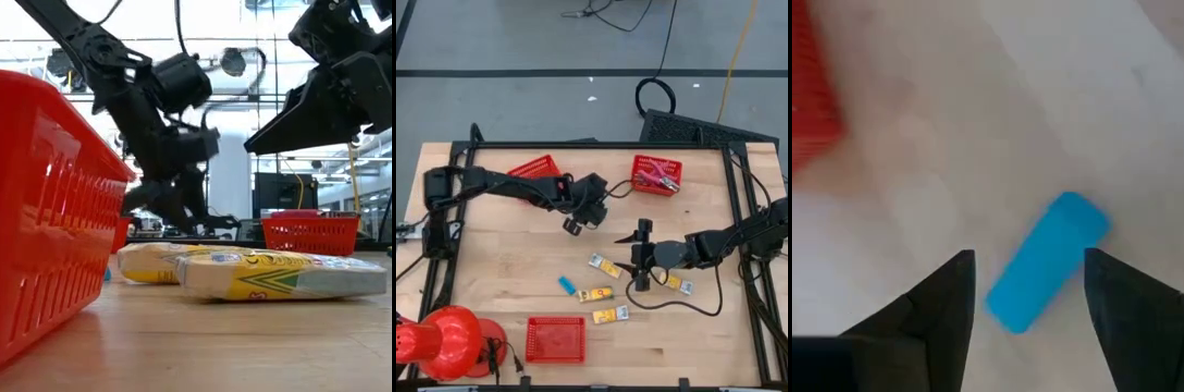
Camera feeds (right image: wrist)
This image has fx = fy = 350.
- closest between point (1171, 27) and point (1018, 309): point (1171, 27)
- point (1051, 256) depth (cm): 12.7
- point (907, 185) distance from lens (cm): 17.0
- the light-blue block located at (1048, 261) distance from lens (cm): 12.8
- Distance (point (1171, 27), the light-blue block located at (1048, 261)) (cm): 8.6
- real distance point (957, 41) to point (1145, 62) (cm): 7.8
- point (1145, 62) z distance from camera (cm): 11.3
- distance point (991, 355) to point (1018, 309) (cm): 3.2
